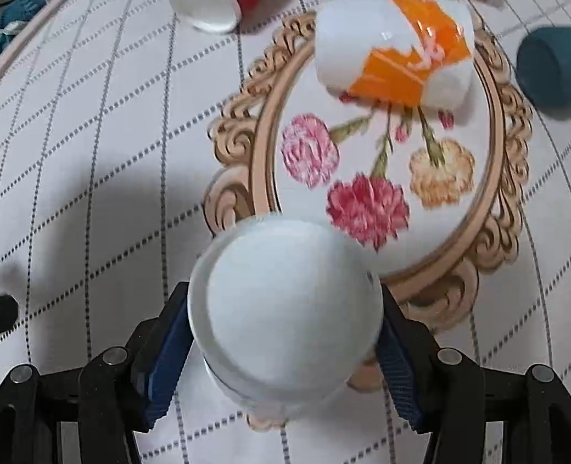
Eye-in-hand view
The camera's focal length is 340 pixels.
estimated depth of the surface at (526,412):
54 mm
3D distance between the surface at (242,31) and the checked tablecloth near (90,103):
131 mm
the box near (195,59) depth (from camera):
no box in view
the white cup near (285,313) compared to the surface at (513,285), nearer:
the white cup near (285,313)
